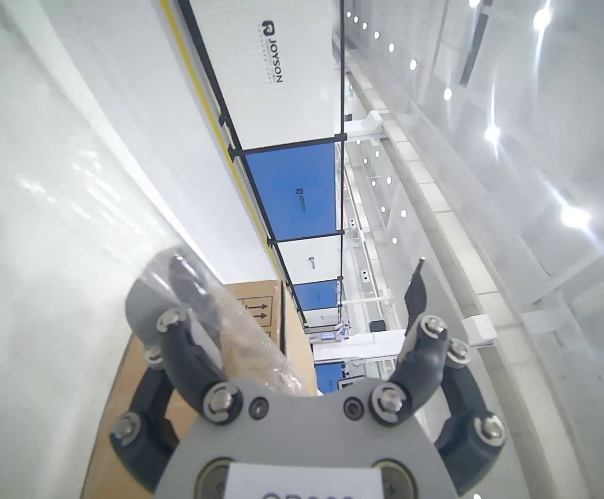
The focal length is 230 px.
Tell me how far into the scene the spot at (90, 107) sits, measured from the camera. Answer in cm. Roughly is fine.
20 centimetres
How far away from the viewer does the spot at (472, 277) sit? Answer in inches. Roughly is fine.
291 inches
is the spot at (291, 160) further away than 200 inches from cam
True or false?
False
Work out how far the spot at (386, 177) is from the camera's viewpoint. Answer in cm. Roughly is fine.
1045 centimetres
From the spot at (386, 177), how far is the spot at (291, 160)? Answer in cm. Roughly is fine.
924 centimetres
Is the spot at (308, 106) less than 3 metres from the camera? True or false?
True
